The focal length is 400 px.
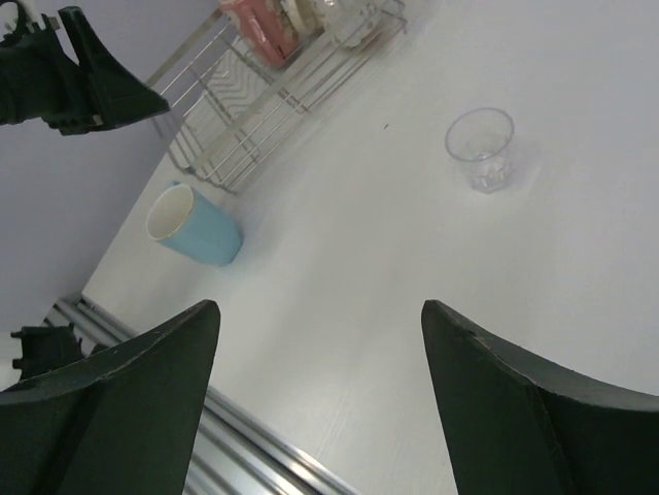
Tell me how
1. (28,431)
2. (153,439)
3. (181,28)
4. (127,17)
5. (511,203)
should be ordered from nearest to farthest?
(28,431) → (153,439) → (511,203) → (127,17) → (181,28)

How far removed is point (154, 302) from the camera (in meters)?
0.627

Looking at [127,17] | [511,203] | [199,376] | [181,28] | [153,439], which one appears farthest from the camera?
[181,28]

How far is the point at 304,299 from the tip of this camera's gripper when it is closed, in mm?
345

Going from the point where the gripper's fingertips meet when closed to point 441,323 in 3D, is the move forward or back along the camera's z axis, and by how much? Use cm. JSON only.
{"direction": "back", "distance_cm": 2.4}

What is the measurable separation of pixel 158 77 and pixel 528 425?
33.40 inches

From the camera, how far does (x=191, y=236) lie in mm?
506

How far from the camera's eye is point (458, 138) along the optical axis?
412 mm

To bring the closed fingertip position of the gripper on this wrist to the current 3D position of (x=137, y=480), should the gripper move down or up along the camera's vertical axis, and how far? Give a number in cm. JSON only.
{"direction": "down", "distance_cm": 2.8}

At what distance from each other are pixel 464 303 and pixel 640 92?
0.901 feet

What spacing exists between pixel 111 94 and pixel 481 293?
0.398 m

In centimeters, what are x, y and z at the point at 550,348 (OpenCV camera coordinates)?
(18.9, 8.3, 34.2)

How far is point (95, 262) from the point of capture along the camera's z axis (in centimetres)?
80.4

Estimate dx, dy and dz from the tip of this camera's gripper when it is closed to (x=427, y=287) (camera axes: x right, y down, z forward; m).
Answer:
(0.106, 0.018, 0.271)

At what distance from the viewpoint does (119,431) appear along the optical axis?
0.076 m

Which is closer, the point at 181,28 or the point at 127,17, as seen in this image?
the point at 127,17

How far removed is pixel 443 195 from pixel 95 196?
2.186ft

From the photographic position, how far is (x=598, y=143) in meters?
0.396

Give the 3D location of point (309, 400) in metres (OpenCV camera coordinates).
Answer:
(-0.021, 0.160, 0.431)

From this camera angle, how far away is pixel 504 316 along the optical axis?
0.372 meters

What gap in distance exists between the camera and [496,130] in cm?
40.2

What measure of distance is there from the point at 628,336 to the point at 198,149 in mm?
696

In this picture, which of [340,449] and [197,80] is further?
[197,80]

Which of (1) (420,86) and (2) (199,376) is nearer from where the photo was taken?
(2) (199,376)

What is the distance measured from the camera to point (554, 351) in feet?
1.117

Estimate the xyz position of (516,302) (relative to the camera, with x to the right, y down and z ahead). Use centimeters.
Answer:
(17.3, 4.8, 37.1)

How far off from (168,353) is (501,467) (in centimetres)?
8.0
